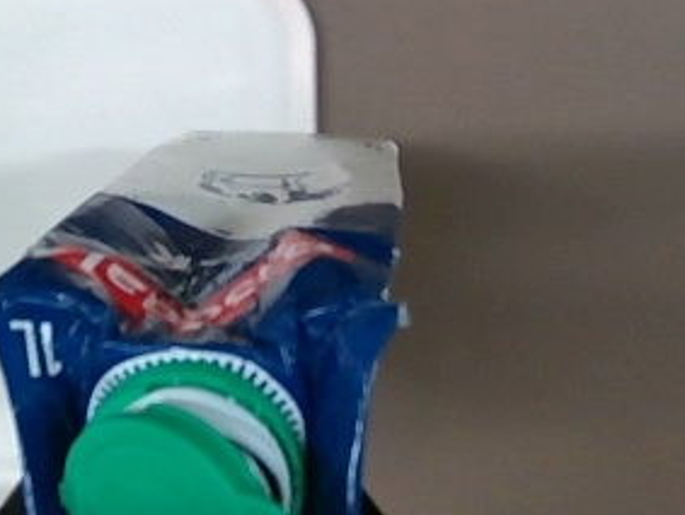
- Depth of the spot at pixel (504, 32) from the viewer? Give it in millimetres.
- ~360 millimetres
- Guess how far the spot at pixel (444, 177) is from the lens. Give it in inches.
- ~14.7 inches
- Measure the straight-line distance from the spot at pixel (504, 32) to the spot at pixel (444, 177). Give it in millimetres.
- ~61 millimetres
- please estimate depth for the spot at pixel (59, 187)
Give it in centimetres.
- ~36.1 centimetres
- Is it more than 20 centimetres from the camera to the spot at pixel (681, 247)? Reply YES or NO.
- YES
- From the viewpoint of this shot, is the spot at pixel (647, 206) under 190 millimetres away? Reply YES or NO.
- NO
